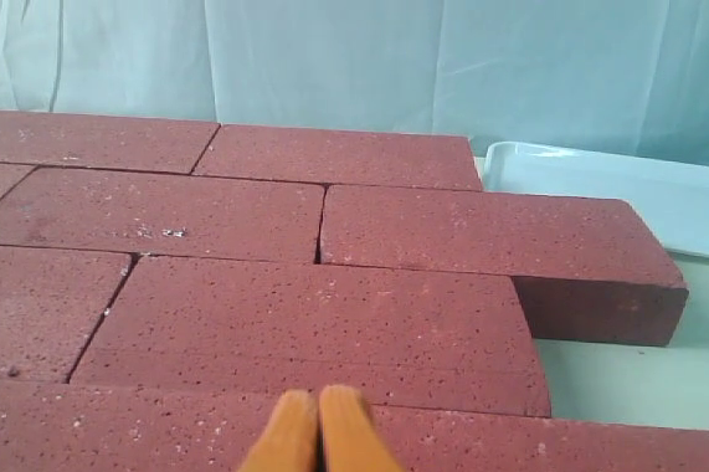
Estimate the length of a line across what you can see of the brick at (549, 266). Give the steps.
True span: about 23.4 cm
Edge pixels: (322, 253), (680, 275)
Apparent span = sqrt((680 - 322)^2 + (275 - 253)^2) = 359 px
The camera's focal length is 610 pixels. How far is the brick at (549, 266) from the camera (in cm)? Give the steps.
Distance = focal length * true span / apparent span = 610 * 23.4 / 359 = 39.8 cm
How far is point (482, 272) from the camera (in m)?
0.396
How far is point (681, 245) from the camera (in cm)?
53.4
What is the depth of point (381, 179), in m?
0.507
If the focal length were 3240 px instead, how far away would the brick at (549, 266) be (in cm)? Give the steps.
Distance = focal length * true span / apparent span = 3240 * 23.4 / 359 = 211.2 cm
